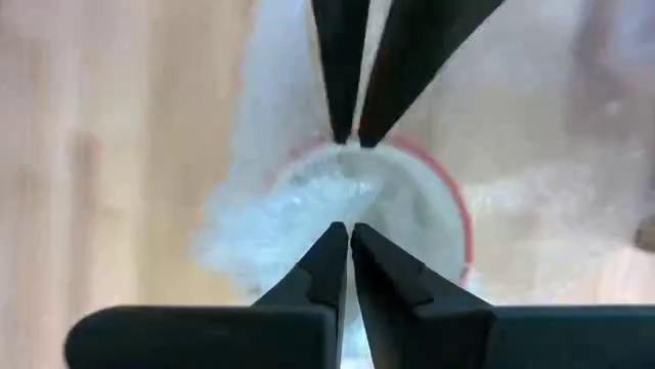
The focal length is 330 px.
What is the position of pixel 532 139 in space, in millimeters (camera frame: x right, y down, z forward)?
(132, -30, 212)

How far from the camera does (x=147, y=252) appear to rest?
21.9 centimetres

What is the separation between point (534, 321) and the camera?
0.117 ft

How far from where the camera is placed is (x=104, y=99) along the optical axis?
0.21m

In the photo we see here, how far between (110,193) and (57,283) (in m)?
0.07

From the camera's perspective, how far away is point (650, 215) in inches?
8.60

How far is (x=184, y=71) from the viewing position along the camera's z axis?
20.6 centimetres

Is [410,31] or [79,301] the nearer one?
[410,31]

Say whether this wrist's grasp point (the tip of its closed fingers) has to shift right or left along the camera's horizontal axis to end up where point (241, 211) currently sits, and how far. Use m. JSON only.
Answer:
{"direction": "left", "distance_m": 0.067}

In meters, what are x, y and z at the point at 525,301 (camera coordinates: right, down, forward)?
(0.136, 0.079, 0.225)

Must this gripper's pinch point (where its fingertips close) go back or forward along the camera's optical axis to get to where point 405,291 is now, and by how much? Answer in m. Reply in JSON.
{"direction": "back", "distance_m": 0.046}

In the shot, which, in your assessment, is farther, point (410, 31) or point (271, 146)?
point (271, 146)

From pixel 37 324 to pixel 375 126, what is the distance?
0.892 ft

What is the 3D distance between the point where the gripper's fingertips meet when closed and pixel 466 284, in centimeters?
14.9

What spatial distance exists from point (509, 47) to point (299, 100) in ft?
0.44

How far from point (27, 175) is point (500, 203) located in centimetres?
30.9

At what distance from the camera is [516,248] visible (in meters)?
0.22

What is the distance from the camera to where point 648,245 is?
8.68 inches

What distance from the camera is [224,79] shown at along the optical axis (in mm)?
207

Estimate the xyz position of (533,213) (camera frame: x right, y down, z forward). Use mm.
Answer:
(137, 18, 218)

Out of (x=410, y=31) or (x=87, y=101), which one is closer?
(x=410, y=31)

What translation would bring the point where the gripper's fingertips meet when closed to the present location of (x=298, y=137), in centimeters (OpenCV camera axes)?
(-2.9, -4.9, 10.2)

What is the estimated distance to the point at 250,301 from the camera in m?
0.22

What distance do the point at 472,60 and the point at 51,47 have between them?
0.26m

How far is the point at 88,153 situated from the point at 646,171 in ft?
1.19
